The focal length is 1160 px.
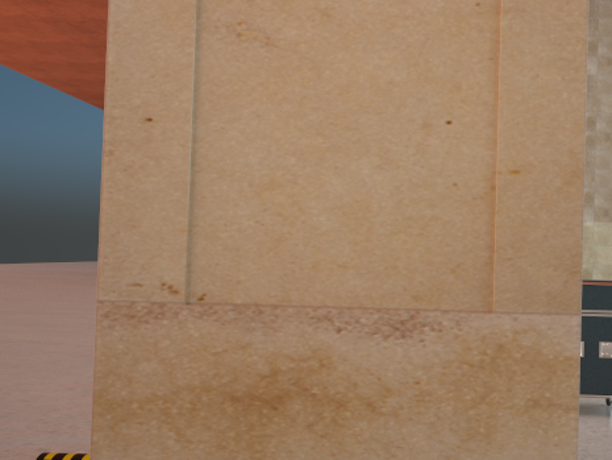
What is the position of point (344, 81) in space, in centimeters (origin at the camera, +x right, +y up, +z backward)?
(24, 94, -734)

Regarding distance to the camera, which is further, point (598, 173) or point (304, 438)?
point (598, 173)

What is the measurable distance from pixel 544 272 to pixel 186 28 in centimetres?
272

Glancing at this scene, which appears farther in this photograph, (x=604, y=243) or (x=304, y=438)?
(x=604, y=243)

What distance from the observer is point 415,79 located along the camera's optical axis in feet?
23.9

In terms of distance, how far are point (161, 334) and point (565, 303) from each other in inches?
99.4

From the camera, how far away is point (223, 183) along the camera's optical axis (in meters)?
7.41

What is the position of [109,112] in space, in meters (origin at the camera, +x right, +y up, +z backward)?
(-1.22, 0.74, -7.45)

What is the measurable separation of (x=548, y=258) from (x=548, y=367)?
67 cm

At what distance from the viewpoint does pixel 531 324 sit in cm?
716

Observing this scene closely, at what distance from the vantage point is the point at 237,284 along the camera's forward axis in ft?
24.2

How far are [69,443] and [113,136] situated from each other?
14.2ft

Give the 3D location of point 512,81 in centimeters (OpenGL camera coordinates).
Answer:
(129, 93, -720)

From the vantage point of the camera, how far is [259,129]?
7.39 meters

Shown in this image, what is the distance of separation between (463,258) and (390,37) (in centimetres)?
147

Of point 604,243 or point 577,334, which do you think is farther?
point 604,243

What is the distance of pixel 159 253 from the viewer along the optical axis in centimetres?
740

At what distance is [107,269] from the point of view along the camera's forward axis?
24.4 ft

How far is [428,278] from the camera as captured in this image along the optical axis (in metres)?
7.26

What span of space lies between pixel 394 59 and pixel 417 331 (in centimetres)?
171

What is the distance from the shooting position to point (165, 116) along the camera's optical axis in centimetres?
742
